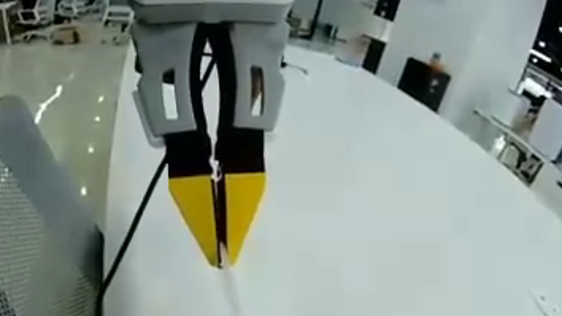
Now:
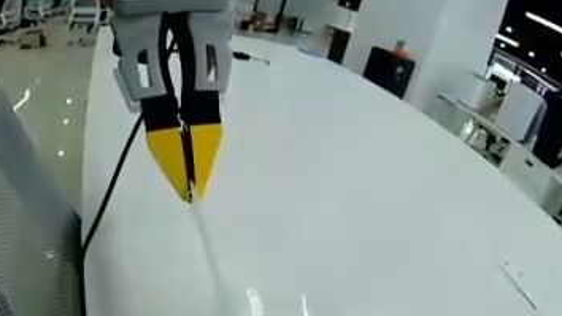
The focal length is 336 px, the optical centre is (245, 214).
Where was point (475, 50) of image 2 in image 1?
[509, 64]
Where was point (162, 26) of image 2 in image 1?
[197, 39]
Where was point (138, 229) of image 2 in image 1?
[164, 247]
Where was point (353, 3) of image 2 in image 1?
[388, 13]
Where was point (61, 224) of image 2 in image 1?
[81, 239]
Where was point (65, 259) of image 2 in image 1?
[85, 276]
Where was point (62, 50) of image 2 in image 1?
[96, 47]
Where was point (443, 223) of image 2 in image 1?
[477, 250]
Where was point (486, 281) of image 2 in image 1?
[517, 314]
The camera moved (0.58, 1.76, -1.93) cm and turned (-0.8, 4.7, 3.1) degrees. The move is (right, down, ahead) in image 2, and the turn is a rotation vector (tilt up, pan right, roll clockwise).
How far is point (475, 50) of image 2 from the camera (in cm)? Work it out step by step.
Match in image 1: (509, 64)
Lens distortion: too large to triangulate
Depth: about 217.3 cm
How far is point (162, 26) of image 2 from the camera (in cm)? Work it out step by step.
Match in image 1: (197, 39)
Lens distortion: too large to triangulate
Depth: about 18.7 cm
